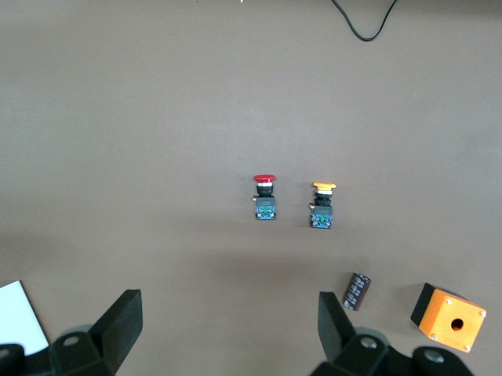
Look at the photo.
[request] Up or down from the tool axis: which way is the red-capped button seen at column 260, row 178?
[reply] up
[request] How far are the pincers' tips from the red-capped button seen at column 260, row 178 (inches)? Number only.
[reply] 14.7
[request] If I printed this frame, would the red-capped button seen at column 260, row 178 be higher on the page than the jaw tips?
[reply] yes
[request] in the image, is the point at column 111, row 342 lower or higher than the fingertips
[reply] lower
